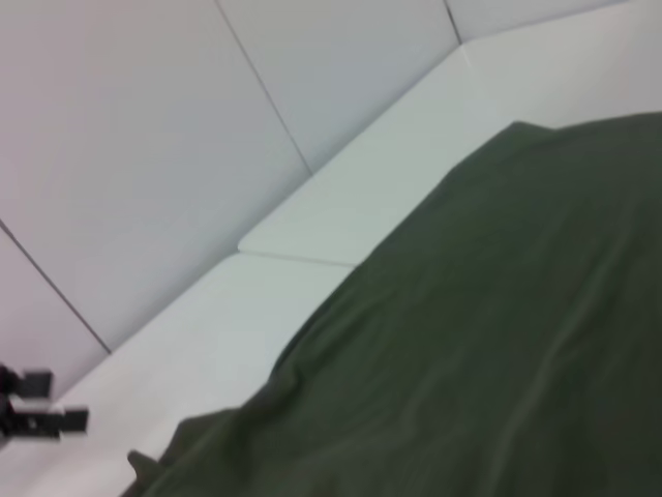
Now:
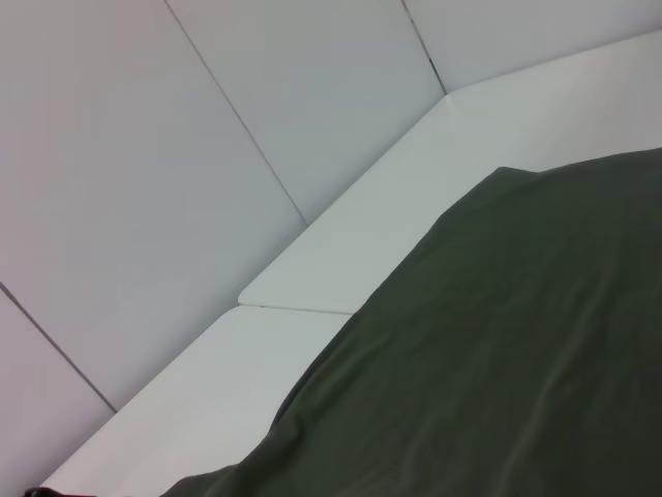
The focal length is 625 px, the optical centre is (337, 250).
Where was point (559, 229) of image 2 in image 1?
[574, 188]
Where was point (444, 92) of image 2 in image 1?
[459, 42]
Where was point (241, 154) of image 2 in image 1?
[246, 97]
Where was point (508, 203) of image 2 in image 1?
[521, 159]
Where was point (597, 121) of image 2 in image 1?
[618, 78]
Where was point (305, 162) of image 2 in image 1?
[312, 108]
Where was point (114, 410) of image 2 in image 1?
[108, 351]
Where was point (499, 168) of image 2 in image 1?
[514, 122]
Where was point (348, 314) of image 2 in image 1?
[350, 266]
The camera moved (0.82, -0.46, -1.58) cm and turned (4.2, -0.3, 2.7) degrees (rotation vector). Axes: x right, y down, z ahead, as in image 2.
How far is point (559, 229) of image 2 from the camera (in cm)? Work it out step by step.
Same point in image 1: (574, 188)
Lens distortion: small
Corrected for the turn = (574, 188) rotated by (-4.2, 0.3, -2.7) degrees = (574, 223)
Shift in x = 574 - 559 = 15 px
Pixels from centre = 574 - 337 = 237 px
Depth = (focal length * move right - pixels from centre * move ahead) / shift = (625 * 0.82 - 237 * (-1.58)) / 15 = (512.5 - (-374.46)) / 15 = 886.96 / 15 = 59.1 cm
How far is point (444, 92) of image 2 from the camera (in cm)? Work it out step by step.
Same point in image 1: (459, 42)
Lens distortion: small
Corrected for the turn = (459, 42) rotated by (-4.2, 0.3, -2.7) degrees = (451, 86)
Shift in x = 451 - 444 = 7 px, too small to triangulate
Depth by eye: about 115.4 cm
